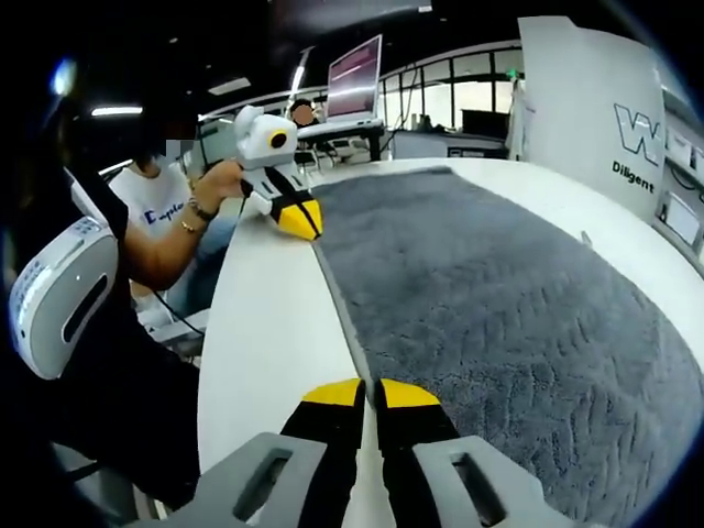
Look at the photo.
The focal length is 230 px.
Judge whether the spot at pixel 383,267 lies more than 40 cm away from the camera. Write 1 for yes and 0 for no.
0
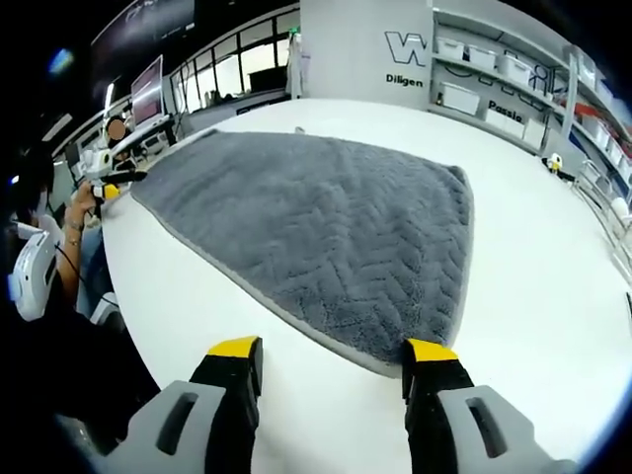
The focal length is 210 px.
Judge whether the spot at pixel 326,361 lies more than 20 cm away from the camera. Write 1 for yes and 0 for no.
0
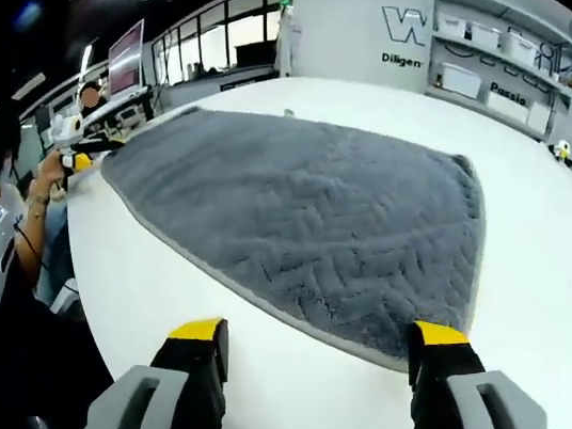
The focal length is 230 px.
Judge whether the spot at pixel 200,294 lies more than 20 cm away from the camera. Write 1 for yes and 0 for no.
0
